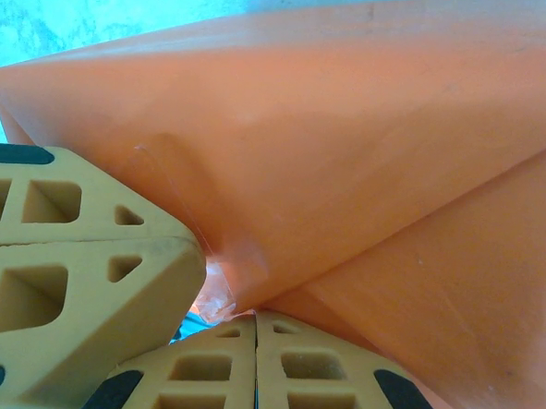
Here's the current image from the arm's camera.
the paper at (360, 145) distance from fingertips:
6.0 cm
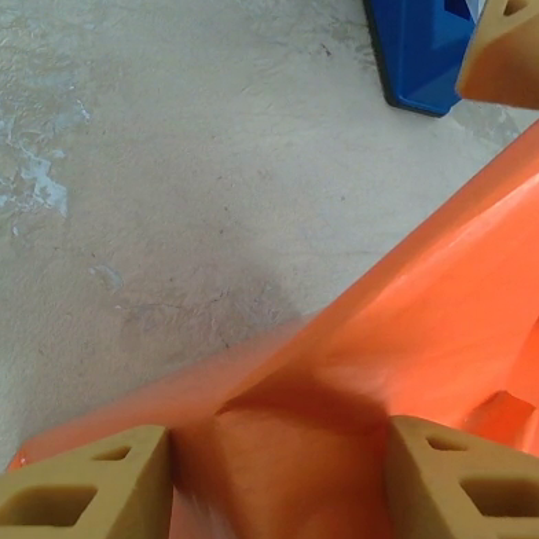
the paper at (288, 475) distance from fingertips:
1.5 cm
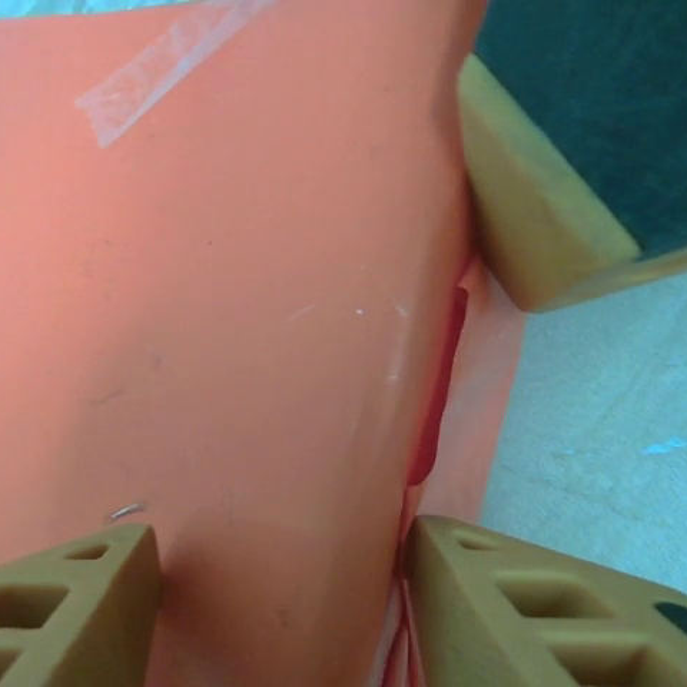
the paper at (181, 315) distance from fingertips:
4.5 cm
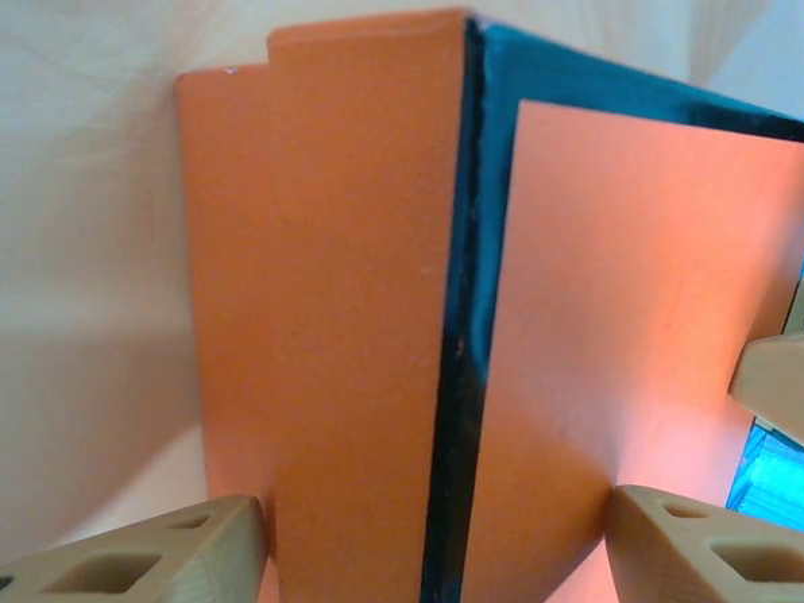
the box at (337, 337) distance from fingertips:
4.7 cm
